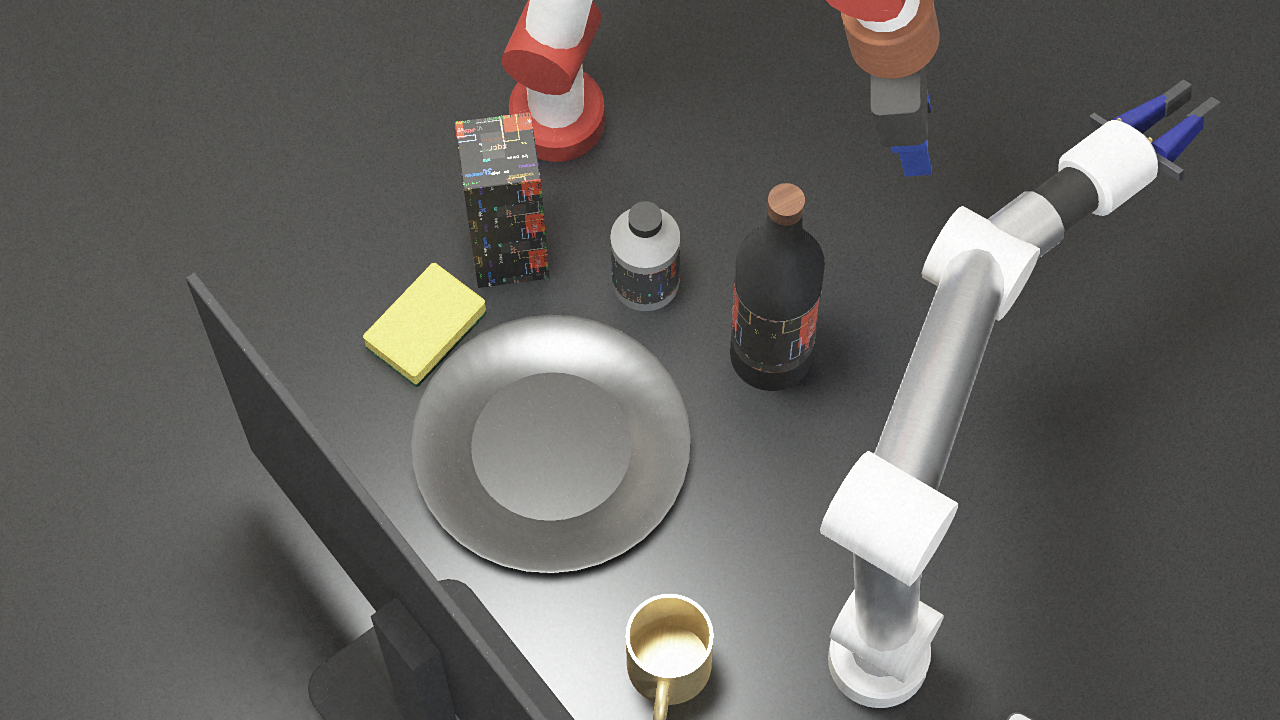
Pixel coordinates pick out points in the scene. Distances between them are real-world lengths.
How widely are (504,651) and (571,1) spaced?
1.855 ft

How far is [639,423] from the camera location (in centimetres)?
230.2

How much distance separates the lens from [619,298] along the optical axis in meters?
2.358

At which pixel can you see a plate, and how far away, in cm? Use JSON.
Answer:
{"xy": [550, 443], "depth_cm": 229.7}

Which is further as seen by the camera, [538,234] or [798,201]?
[538,234]

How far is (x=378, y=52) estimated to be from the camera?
2.473m

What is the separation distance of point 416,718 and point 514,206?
1.496ft

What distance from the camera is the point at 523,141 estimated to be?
86.96 inches

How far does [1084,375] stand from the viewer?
2.326 meters

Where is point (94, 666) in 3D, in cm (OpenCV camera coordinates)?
(-47.6, 26.7, 221.8)

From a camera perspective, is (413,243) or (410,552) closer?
(410,552)

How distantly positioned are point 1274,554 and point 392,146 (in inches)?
35.46

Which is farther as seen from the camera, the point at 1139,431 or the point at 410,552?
the point at 1139,431

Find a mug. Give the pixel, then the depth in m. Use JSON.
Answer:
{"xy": [669, 650], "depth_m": 2.216}

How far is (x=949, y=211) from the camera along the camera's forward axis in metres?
2.397

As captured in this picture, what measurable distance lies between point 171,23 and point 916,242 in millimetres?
758

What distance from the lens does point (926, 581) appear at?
7.367 feet

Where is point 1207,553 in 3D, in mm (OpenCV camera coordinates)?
(503, 172, 2255)

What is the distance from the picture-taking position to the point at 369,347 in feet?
7.642
